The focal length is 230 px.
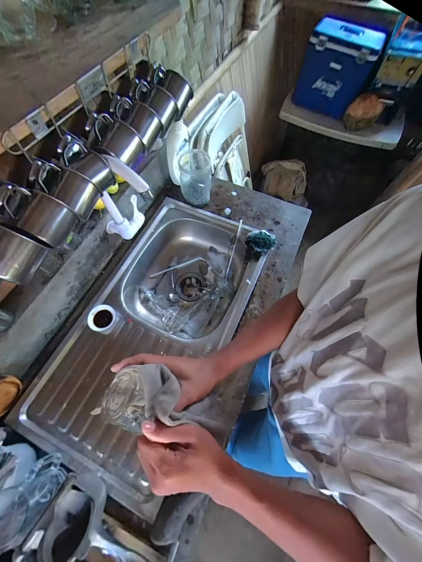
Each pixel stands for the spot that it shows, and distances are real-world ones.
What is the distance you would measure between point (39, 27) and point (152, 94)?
0.208 metres

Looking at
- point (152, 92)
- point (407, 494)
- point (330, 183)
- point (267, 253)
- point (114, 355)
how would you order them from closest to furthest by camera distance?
point (407, 494)
point (152, 92)
point (114, 355)
point (267, 253)
point (330, 183)

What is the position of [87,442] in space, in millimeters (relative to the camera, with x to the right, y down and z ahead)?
(-279, 364, 508)

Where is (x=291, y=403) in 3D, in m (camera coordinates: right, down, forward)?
(0.125, 0.191, 0.351)

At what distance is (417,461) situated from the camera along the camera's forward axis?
7.21 inches

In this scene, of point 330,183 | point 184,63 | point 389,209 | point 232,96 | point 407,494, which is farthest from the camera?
point 330,183

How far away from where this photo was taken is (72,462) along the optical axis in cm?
48.5

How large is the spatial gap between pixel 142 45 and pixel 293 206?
1.908 ft

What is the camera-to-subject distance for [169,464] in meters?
0.259

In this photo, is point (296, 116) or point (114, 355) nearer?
point (114, 355)

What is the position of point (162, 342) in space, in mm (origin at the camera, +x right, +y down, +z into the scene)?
(-127, 163, 596)

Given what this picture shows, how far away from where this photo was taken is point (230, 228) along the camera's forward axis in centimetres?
74.4

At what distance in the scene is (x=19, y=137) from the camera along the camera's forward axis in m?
0.306

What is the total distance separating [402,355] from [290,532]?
10.18 inches

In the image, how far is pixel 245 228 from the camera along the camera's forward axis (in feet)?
2.399

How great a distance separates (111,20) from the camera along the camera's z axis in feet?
1.435

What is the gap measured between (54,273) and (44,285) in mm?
37

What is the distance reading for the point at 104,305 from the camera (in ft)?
2.032

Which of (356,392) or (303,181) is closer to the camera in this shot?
(356,392)

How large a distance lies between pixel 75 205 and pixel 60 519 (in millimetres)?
520

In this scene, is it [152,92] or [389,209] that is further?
[152,92]

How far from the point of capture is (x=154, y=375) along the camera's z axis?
31.0 cm
